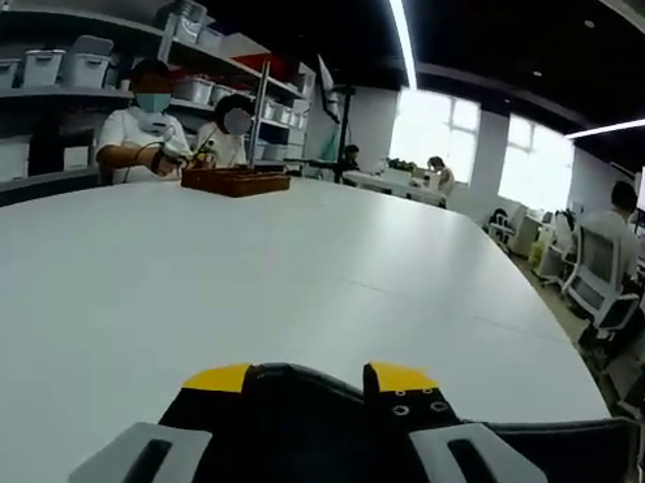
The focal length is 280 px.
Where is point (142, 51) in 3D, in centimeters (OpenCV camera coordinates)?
(-164.1, -180.1, 170.2)

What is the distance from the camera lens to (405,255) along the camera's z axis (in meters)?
0.506

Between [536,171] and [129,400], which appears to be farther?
[536,171]

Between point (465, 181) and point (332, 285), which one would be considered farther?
point (465, 181)

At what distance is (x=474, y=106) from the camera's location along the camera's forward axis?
15.187 feet

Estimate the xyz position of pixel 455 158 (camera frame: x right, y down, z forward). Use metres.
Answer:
(2.744, -1.703, 5.026)

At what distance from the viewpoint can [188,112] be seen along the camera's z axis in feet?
8.362

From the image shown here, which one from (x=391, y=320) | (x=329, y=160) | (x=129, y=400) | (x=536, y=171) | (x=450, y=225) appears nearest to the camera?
(x=129, y=400)

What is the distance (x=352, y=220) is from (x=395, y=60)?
4.747m

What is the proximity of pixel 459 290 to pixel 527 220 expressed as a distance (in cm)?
500.1

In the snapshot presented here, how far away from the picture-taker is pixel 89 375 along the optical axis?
12.3cm

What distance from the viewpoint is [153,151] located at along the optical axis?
80.4 centimetres

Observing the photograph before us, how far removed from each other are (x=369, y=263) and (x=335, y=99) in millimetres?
1467

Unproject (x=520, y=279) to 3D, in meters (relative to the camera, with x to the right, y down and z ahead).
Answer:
(0.435, 0.080, 0.487)

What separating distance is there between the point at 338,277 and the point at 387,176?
2878mm

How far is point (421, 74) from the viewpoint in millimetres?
4635

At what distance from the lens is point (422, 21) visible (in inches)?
102.32

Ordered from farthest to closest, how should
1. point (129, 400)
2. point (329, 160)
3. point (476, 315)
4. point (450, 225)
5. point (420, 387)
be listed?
point (329, 160) → point (450, 225) → point (476, 315) → point (129, 400) → point (420, 387)

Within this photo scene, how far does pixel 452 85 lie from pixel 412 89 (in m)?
1.086

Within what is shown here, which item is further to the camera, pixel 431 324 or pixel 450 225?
pixel 450 225

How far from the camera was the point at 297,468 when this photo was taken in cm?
10.8

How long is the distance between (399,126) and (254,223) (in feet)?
18.103

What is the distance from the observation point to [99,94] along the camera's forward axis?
1.182 meters
